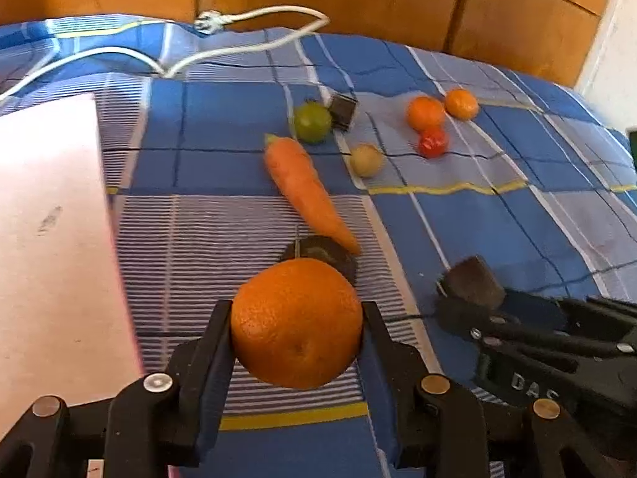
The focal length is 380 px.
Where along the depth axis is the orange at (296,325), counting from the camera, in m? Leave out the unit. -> 0.096
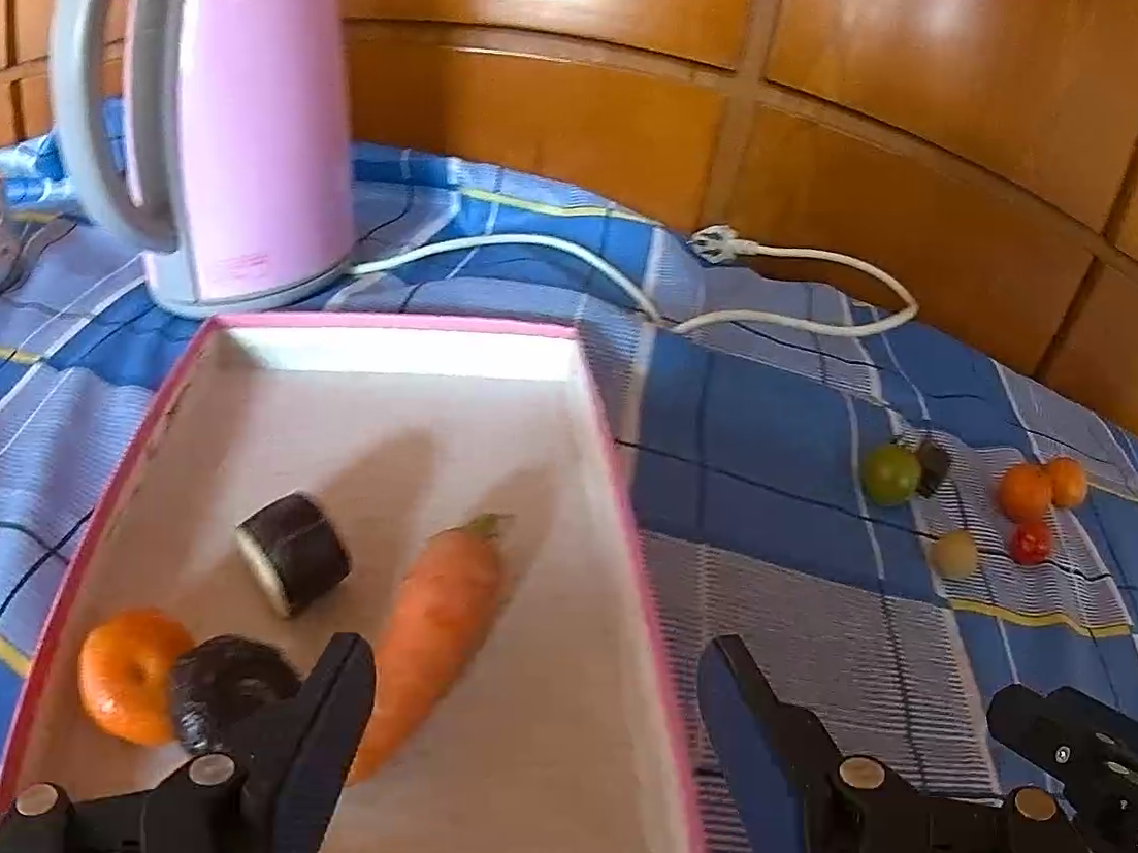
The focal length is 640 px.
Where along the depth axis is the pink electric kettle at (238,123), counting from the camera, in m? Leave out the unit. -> 0.264
